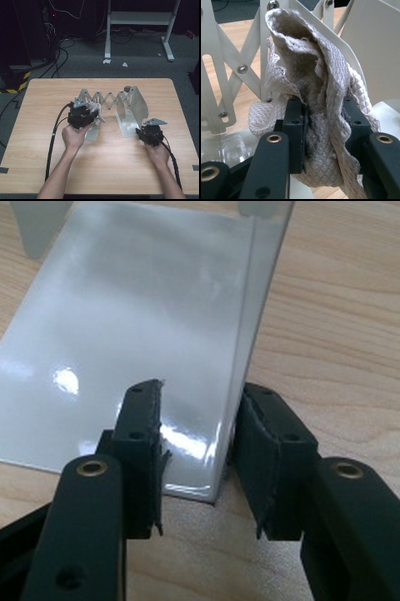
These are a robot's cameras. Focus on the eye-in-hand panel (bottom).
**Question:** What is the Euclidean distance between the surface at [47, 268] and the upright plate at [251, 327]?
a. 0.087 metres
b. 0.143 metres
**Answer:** a

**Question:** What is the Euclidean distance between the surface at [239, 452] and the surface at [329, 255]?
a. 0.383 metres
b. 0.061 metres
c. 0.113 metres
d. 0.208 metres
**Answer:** c

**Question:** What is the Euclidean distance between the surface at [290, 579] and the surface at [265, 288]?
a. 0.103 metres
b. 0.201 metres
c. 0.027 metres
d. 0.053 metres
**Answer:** a

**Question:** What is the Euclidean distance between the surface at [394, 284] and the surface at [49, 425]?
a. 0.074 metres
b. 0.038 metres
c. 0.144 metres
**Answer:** c

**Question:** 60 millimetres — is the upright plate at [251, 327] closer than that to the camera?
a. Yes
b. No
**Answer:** b

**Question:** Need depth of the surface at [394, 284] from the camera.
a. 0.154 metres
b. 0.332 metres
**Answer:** a

